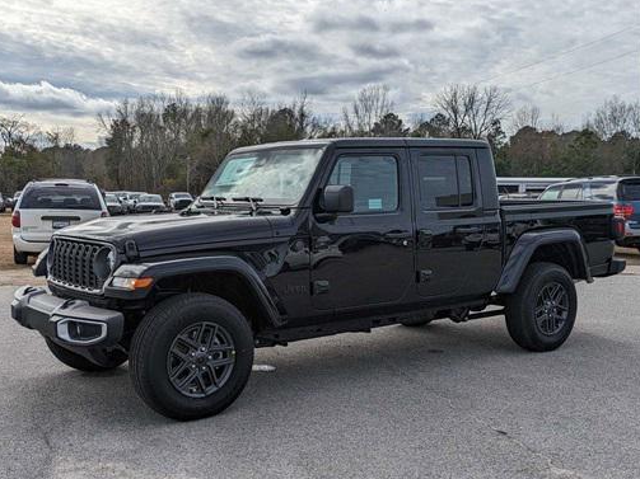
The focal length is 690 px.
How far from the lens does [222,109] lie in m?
75.1

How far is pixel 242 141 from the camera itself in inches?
2654

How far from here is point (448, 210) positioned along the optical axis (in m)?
6.05

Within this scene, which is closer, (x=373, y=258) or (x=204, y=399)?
(x=204, y=399)

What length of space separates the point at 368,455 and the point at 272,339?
1.41 metres

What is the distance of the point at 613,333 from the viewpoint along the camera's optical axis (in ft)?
24.7

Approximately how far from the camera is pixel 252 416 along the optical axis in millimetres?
4738

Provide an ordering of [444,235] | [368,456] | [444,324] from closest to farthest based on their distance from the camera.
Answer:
[368,456] → [444,235] → [444,324]

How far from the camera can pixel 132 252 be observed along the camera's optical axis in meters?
4.49

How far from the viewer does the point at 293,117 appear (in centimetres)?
6465

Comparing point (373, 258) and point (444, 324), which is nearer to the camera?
point (373, 258)

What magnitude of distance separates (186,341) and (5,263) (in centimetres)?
1143

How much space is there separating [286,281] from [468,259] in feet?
6.22

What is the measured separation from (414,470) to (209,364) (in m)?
1.58

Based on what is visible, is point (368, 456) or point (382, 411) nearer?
point (368, 456)

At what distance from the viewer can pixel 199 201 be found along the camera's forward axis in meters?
6.06

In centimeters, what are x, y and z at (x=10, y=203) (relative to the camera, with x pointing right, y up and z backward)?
(-2479, 285, -5557)

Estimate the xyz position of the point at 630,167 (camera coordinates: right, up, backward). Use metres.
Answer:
(24.91, 5.81, -55.84)

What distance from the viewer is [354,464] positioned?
12.7 ft

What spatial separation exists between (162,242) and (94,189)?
9335 millimetres

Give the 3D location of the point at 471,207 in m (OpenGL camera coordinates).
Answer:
(1.36, 0.28, -6.23)

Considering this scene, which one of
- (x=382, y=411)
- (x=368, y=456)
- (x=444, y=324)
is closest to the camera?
(x=368, y=456)

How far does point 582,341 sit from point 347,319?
3.02 metres
